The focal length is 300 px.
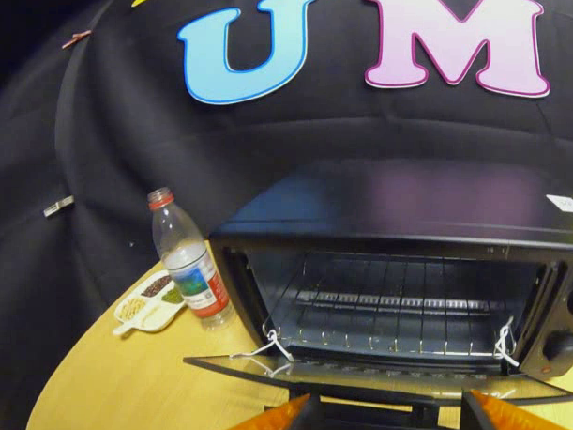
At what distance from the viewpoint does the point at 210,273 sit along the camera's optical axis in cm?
36.1

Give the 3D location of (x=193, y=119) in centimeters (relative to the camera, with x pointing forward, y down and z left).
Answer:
(64.9, -25.5, 23.5)

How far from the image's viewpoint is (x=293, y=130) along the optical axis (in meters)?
0.60

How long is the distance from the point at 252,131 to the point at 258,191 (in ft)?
0.51

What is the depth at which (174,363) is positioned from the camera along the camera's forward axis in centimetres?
34.9

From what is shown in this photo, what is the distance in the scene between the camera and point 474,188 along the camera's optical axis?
0.23 m

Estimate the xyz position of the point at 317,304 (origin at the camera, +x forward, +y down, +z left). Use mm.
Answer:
(344, 121, -34)

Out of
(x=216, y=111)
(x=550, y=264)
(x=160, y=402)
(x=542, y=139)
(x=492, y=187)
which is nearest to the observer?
(x=550, y=264)

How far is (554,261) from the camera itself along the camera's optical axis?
13.2 centimetres

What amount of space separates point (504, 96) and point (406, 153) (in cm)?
24.3

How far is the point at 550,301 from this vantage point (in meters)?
0.14

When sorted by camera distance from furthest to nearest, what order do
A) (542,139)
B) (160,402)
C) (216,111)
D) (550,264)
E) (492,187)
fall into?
(216,111)
(542,139)
(160,402)
(492,187)
(550,264)

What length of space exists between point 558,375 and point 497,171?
27.0 cm

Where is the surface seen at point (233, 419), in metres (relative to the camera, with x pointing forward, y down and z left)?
(0.257, 0.241, 0.084)

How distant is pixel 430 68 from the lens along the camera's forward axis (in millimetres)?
462

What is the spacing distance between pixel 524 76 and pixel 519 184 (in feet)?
1.26

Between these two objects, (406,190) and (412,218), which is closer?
(412,218)

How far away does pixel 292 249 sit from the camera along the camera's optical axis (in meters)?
0.20

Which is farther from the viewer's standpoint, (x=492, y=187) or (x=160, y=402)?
(x=160, y=402)

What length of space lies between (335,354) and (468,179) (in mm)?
245

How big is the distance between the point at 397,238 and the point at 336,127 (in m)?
0.45

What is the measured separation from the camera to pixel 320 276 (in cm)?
37.7

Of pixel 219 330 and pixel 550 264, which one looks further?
pixel 219 330
